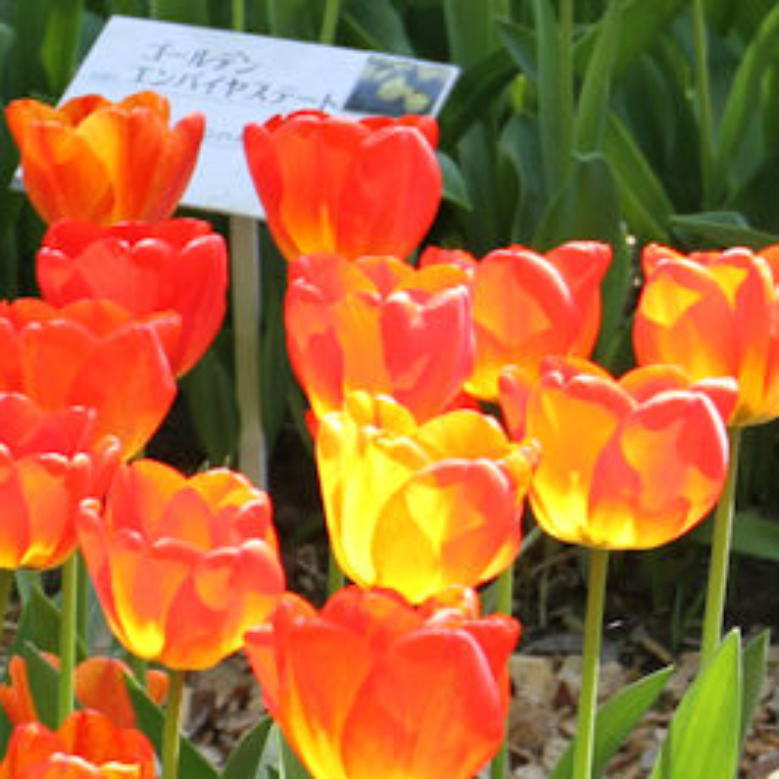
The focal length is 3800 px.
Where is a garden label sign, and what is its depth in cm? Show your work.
Position in the image: (248, 89)
Opposite edges: (72, 83), (445, 98)
Size in the image = sqrt((445 - 72)^2 + (98 - 83)^2) = 373 px
Actual size ≈ 14.9 cm
Depth = focal length * actual size / size in the image = 3800 * 14.9 / 373 = 151.8 cm
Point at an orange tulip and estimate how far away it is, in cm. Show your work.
Position in the image: (386, 692)
Opposite edges: (251, 665), (507, 712)
Size in the image = sqrt((507 - 251)^2 + (712 - 665)^2) = 260 px
Actual size ≈ 6.2 cm
Depth = focal length * actual size / size in the image = 3800 * 6.2 / 260 = 90.6 cm
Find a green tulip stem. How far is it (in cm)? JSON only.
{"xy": [501, 759], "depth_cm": 123.4}
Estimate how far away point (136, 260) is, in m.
1.105
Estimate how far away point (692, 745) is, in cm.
115.4
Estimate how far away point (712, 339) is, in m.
1.065
